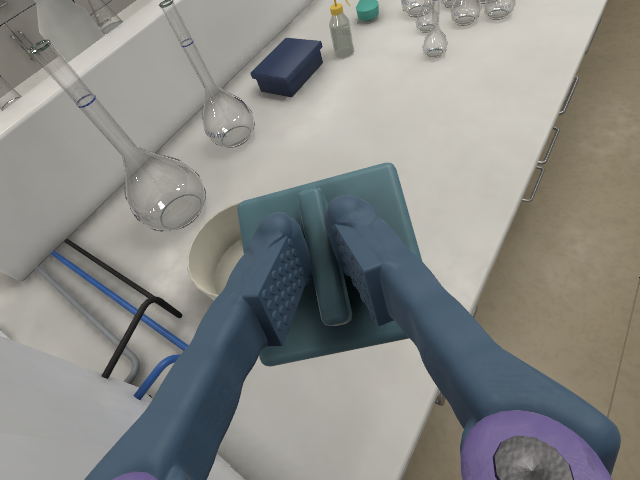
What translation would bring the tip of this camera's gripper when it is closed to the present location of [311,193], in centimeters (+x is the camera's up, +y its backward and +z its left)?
(1.6, -0.1, 0.3)

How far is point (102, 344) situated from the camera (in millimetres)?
544

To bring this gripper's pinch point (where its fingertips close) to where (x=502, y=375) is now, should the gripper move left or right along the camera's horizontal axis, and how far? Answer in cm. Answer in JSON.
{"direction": "right", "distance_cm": 3.2}

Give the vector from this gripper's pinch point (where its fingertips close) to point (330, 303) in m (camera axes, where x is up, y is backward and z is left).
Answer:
(-0.023, 0.010, -0.004)

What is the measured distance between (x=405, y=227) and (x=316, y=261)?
4.0cm

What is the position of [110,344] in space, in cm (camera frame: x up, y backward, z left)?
(-15.5, -54.1, 31.1)

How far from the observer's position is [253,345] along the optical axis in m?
0.10

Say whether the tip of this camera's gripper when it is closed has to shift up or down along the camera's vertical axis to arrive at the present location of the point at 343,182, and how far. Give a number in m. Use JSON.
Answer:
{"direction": "up", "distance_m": 0.023}

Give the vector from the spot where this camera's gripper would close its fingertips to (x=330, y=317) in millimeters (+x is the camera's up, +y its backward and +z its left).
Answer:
(-28, 11, -4)

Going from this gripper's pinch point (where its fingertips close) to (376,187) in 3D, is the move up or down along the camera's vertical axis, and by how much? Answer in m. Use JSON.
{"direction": "up", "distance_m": 0.021}

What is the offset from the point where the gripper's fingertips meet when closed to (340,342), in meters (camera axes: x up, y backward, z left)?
(-0.040, -0.003, -0.008)

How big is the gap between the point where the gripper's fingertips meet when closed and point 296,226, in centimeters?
1.3

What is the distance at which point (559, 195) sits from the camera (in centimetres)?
141.6

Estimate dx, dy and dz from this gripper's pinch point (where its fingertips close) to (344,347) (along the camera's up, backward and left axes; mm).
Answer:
(-42, -3, -10)

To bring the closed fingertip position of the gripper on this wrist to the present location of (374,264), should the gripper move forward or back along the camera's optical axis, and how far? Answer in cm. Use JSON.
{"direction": "back", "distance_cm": 4.0}

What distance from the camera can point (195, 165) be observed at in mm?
736

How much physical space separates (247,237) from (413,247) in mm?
69

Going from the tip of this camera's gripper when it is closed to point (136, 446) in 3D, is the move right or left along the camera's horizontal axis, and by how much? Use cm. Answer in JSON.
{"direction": "left", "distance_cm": 3.5}

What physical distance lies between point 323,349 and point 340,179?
0.228 ft

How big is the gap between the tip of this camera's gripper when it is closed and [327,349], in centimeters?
4.3
